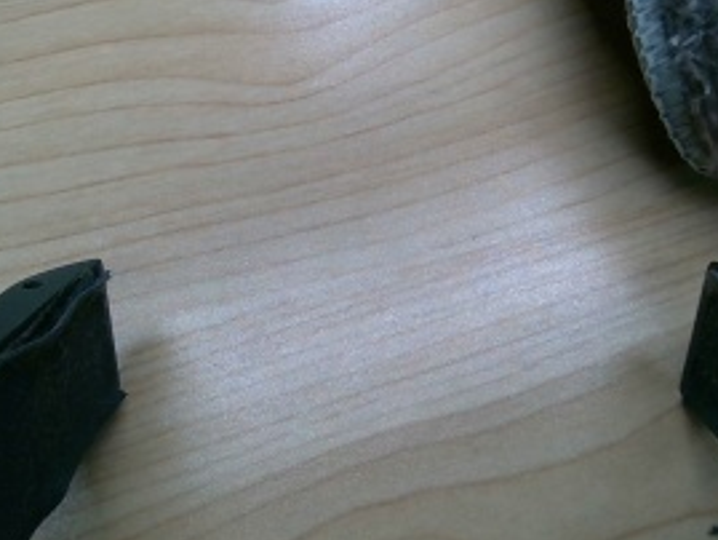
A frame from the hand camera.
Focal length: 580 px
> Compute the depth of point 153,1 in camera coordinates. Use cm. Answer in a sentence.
In camera coordinates, point 153,1 has a depth of 13.4 centimeters.
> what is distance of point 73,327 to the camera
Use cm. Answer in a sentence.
The depth of point 73,327 is 7.4 centimeters.
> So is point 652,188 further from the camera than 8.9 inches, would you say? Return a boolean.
False
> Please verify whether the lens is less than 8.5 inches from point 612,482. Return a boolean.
True
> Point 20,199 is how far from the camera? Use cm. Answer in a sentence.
The distance from the camera to point 20,199 is 11.1 centimeters.
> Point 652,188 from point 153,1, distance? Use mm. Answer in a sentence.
Measured in 3D, the distance from point 652,188 to point 153,1 is 117 millimeters.
